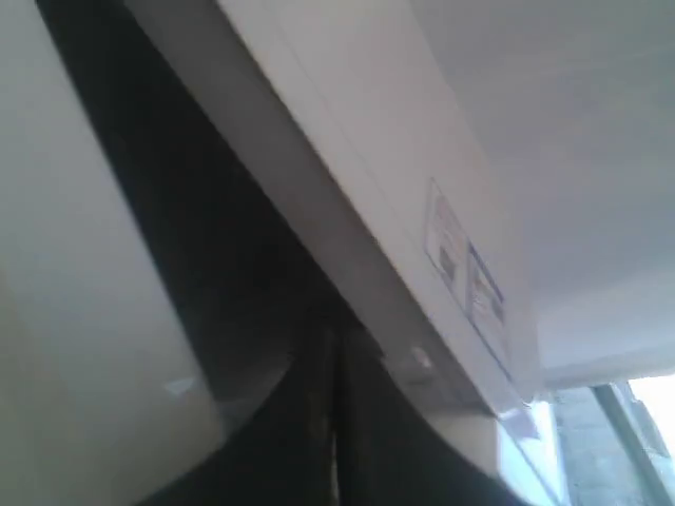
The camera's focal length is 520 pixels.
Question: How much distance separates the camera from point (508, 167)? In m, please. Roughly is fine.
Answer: 0.56 meters

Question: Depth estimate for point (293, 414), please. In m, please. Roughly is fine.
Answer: 0.08 meters

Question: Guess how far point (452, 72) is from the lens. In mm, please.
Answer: 518 millimeters

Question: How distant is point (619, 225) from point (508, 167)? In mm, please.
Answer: 138 millimeters

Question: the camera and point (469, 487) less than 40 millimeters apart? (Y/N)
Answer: N

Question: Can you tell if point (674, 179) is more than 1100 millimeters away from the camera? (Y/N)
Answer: N

